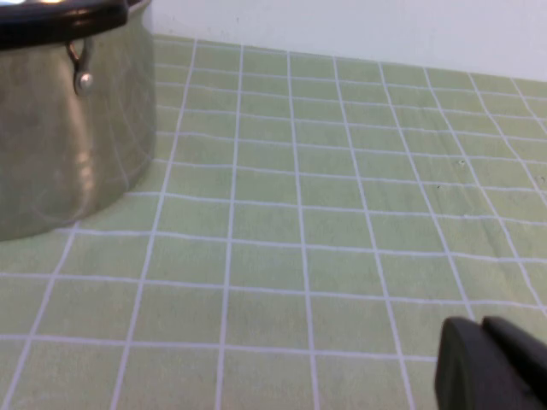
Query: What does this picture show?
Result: A pale green tiled surface with light grout lines, with part of a metal pot-like container with a dark rim at the upper left and a dark object poking in at the lower right corner.
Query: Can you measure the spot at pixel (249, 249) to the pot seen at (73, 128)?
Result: around 12.5 centimetres
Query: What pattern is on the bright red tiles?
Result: The tiles aren't bright red; they are a plain, pale green with light grout lines.
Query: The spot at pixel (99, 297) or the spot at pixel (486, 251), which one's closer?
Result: the spot at pixel (99, 297)
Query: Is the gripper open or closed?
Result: It can't be told from this photo, as only a dark, blurry part that may be the gripper shows at the lower right.
